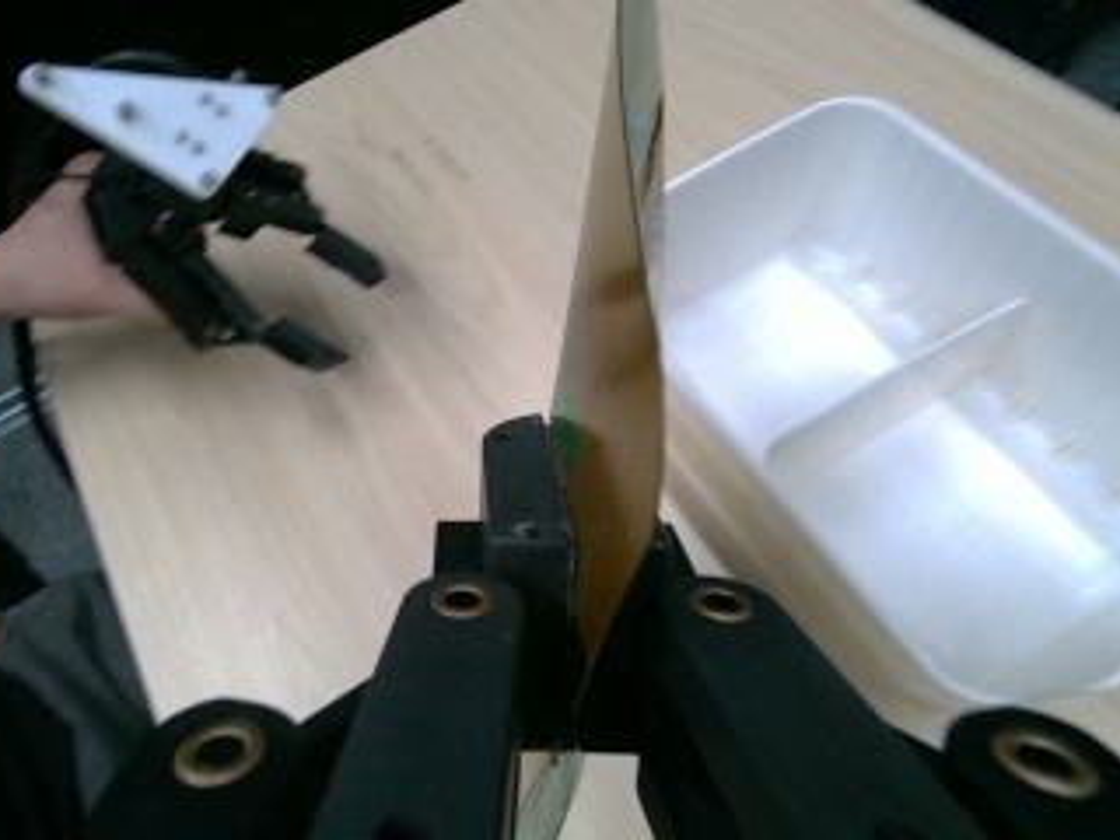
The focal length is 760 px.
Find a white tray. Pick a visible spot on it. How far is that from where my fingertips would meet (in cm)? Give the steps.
Where the fingertips would meet: at (528, 464), depth ≈ 11.2 cm
White tray: at (939, 376), depth ≈ 33.1 cm
Ahead = object depth - fingertip depth = 33.1 - 11.2 = 21.9 cm
Right of the fingertips ≈ 19.8 cm
Down from the fingertips ≈ -2.5 cm
Straight-line distance = √(ahead² + right² + down²) = √(21.9² + 19.8² + (-2.5)²) = 29.6 cm
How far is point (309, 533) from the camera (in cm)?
38.2
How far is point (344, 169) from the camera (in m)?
0.506
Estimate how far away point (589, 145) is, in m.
0.480
